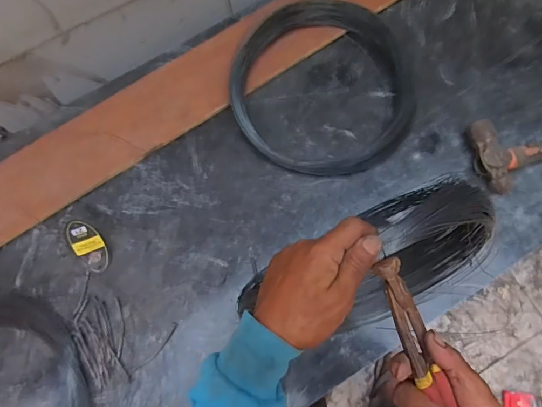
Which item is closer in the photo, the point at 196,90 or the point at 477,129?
the point at 477,129

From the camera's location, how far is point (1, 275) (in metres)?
0.648

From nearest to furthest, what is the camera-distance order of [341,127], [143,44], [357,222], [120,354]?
1. [357,222]
2. [120,354]
3. [341,127]
4. [143,44]

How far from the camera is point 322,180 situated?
2.111ft

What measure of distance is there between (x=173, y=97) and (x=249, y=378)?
1.693 ft

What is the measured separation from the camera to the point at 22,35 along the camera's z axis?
0.730 metres

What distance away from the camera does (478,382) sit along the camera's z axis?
320mm

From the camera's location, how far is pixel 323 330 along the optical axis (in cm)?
30.4

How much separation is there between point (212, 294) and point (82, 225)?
21.0 centimetres

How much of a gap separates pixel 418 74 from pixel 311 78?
0.583ft

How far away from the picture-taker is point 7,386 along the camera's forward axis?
60.3cm

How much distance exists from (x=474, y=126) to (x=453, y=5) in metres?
0.244

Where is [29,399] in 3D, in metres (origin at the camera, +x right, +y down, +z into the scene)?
(-0.340, 0.278, 0.598)

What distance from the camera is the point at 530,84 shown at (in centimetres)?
65.5

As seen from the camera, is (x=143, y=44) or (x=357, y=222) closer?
(x=357, y=222)

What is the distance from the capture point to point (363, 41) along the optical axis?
696mm

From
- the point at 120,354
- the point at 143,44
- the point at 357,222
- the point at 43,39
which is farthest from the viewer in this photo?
the point at 143,44

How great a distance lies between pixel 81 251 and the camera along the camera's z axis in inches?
24.54

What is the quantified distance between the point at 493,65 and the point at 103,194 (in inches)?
26.41

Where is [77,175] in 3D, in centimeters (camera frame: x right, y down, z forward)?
(-30.4, -4.3, 67.7)

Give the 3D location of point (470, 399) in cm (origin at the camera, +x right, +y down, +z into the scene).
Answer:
(16.2, 15.9, 31.9)

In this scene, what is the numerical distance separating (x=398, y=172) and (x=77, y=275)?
51.5cm
